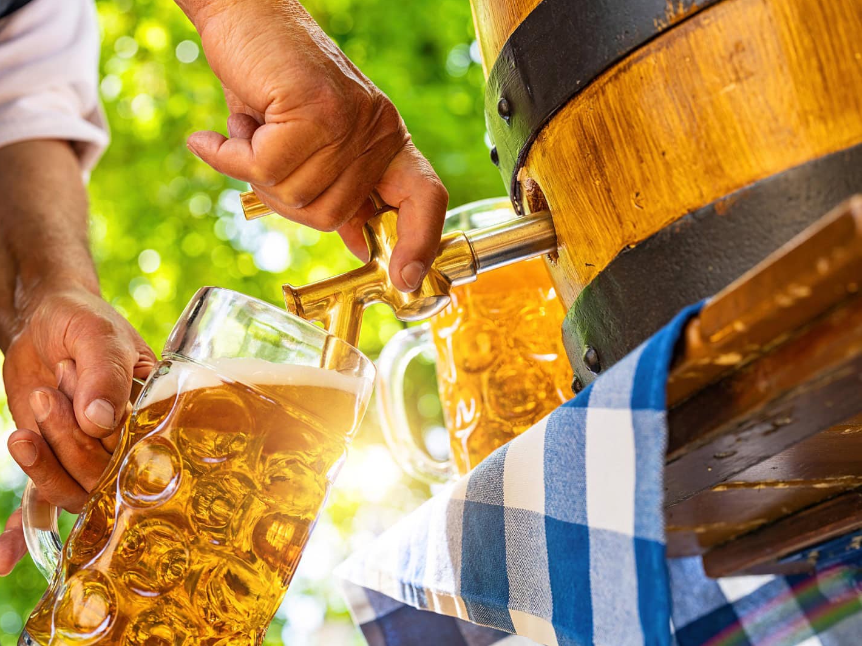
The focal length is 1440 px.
What's the camera's distance to the metal tap fitting? Measure in cm. Round it. Leave out the unit.
81
Which lies at the greater depth: the glass rim located at (277, 310) or the surface at (655, 396)?
glass rim located at (277, 310)
Estimate how far the surface at (655, 396) lies from the metal tap fitting located at (434, 287) in the physical scene. Measure in cm. Round it. Leave out the unit.
22
the camera and the surface at (705, 57) less than 50 cm apart? Return a boolean.
false
is the camera less than 160 cm away from the surface at (315, 413)
Return a boolean.
true
